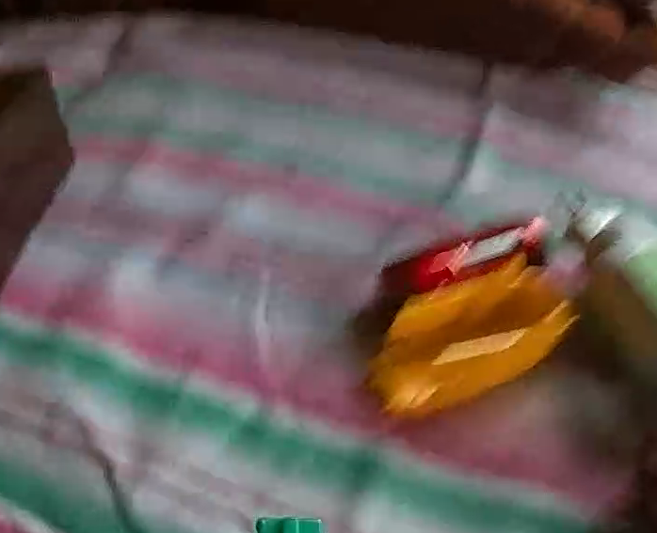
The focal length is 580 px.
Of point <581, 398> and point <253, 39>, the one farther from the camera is point <253, 39>.
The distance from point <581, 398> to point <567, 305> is 3.2 cm.
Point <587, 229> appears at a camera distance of 20.7 cm.
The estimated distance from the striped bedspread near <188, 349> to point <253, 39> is 26.2 cm.
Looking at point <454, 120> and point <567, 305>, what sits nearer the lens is point <567, 305>.
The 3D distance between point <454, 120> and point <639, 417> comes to 18.5 cm.
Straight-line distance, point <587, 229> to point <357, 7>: 23.9 cm.
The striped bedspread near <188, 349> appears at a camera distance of 18.8 cm.
